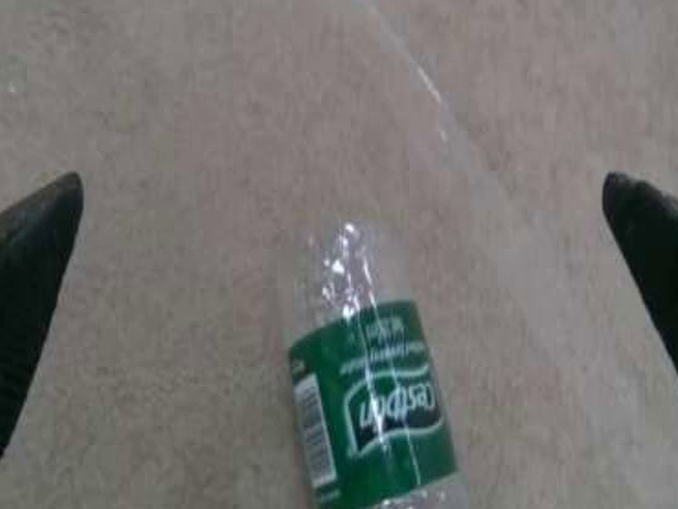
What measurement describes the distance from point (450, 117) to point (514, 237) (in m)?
0.07

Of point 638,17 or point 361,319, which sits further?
point 638,17

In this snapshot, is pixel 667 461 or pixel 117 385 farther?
pixel 667 461

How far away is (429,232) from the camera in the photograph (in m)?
0.35

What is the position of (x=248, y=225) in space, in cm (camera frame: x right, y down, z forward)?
(-4.5, -1.1, 29.8)

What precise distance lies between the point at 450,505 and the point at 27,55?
24.6 cm

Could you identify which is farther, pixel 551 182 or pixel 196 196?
pixel 551 182

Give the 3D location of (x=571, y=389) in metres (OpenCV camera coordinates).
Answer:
(0.131, 0.056, 0.356)

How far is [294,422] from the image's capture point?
274mm

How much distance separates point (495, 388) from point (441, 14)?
211 millimetres

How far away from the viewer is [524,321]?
1.177 ft

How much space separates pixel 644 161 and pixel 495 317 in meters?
0.21

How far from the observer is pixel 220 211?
0.963 ft

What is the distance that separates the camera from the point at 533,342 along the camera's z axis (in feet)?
1.17

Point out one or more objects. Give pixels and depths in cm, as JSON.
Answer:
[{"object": "green-labelled bottle", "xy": [379, 401], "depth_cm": 25.1}]

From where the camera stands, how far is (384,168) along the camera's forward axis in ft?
1.16

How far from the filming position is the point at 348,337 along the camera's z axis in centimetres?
25.5

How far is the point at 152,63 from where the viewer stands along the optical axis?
1.002 ft
